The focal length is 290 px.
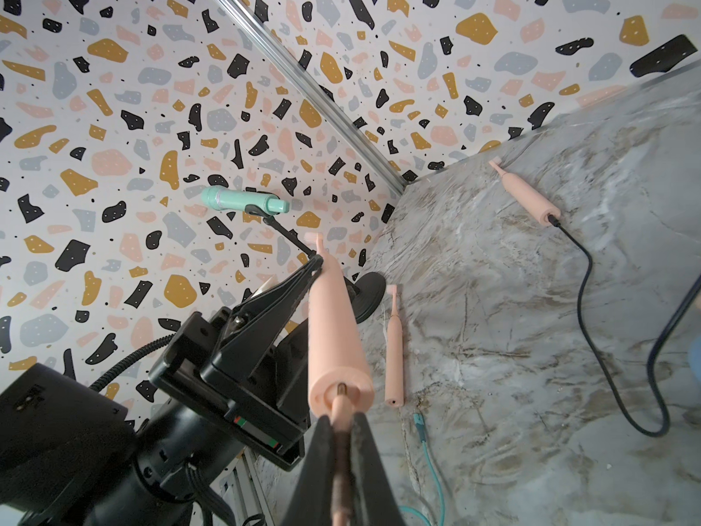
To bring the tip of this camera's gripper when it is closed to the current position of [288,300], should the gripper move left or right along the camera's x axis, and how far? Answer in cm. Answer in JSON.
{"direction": "left", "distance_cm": 3.4}

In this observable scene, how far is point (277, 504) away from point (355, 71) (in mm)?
777

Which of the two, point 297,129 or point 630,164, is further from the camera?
point 297,129

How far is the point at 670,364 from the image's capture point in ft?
0.738

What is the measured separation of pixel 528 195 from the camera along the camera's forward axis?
1.326 feet

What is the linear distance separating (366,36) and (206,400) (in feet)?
2.101

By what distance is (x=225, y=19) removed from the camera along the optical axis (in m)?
0.653

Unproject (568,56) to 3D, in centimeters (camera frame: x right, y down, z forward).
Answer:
(32.3, -28.5, 44.4)

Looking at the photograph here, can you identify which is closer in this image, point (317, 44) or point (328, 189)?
point (317, 44)

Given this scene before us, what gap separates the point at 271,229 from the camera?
69.2 centimetres

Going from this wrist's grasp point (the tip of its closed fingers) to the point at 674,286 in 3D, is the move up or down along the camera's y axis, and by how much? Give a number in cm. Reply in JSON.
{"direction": "up", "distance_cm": 3.3}

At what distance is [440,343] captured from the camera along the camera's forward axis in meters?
0.400

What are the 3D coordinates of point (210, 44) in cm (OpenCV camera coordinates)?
(-31.0, -44.9, 63.9)

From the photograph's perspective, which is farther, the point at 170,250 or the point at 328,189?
the point at 328,189

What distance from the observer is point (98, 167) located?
546 mm

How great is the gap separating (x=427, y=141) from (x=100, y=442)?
720 mm

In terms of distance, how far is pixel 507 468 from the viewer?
26.3cm

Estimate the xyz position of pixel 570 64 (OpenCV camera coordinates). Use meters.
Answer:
(0.330, -0.278, 0.450)

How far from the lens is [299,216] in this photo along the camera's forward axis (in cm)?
72.4

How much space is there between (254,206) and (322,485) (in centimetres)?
45.8

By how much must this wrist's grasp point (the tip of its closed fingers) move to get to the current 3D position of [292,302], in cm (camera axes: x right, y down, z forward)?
(-3.2, -2.9, 7.6)

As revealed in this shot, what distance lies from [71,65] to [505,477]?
87.5cm

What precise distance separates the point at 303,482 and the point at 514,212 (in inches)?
18.14

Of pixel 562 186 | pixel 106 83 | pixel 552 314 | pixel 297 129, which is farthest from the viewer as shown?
pixel 297 129

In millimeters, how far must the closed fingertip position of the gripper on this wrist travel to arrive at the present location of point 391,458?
314

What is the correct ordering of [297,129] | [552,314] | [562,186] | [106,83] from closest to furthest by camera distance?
[552,314] → [562,186] → [106,83] → [297,129]

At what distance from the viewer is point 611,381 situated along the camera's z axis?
232 millimetres
